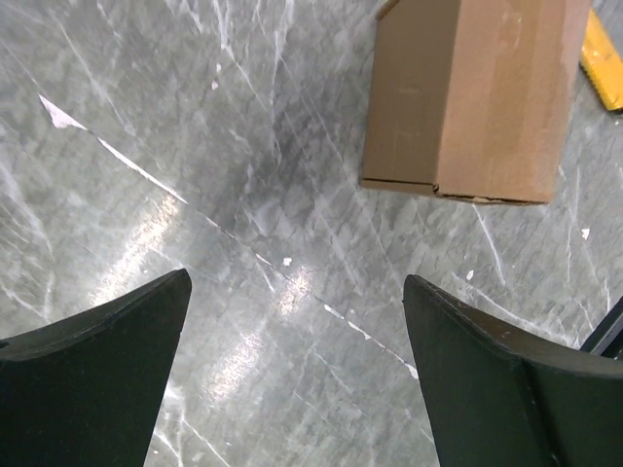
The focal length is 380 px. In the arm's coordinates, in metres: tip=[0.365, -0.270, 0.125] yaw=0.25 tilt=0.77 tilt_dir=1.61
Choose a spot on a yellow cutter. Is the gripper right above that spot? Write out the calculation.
Yellow cutter: pixel (600, 60)
Spot straight below the gripper: (270, 240)
Offset right in the image ~ 0.232 m
Offset up in the image ~ 0.128 m
Image right, in the arm's axes = (cos(yaw), sin(yaw)) = (cos(0.25), sin(0.25)) = (0.969, 0.247)
Image up, in the arm's axes = (-sin(yaw), cos(yaw)) = (-0.247, 0.969)
Move = offset right * image right + offset up * image up = 0.232 * (0.969, 0.247) + 0.128 * (-0.247, 0.969) = (0.193, 0.181) m
New position = tip + move = (0.365, -0.270) + (0.193, 0.181) = (0.558, -0.089) m
Length of the move = sqrt(0.193**2 + 0.181**2) = 0.265 m
Lined up (within 0.02 m)? 0.265 >= 0.02, so no
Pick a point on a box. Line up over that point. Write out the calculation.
Box: pixel (474, 75)
Spot straight below the gripper: (270, 240)
Offset right in the image ~ 0.075 m
Offset up in the image ~ 0.083 m
Image right, in the arm's axes = (cos(yaw), sin(yaw)) = (cos(0.25), sin(0.25)) = (0.969, 0.247)
Image up, in the arm's axes = (-sin(yaw), cos(yaw)) = (-0.247, 0.969)
Move = offset right * image right + offset up * image up = 0.075 * (0.969, 0.247) + 0.083 * (-0.247, 0.969) = (0.052, 0.099) m
New position = tip + move = (0.365, -0.270) + (0.052, 0.099) = (0.417, -0.171) m
Length of the move = sqrt(0.052**2 + 0.099**2) = 0.112 m
Already lined up (within 0.02 m)? 0.112 >= 0.02, so no
